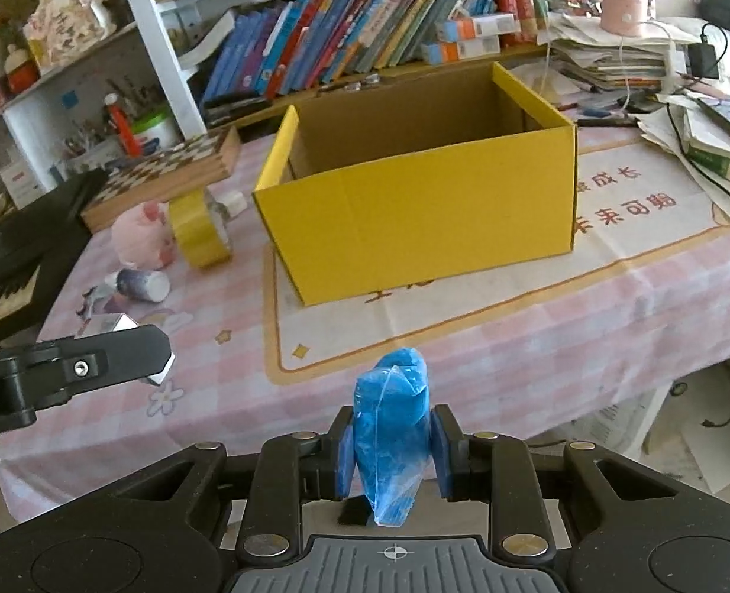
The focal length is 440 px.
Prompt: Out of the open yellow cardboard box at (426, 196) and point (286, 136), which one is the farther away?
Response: point (286, 136)

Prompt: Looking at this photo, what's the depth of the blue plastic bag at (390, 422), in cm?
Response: 11.9 centimeters

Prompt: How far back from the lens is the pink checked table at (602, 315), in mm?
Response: 303 millimeters

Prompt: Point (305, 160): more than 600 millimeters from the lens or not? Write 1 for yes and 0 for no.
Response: 0

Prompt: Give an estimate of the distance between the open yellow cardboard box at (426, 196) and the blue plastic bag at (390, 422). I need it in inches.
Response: 8.8 inches

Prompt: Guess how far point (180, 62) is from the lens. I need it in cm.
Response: 67.5 centimeters

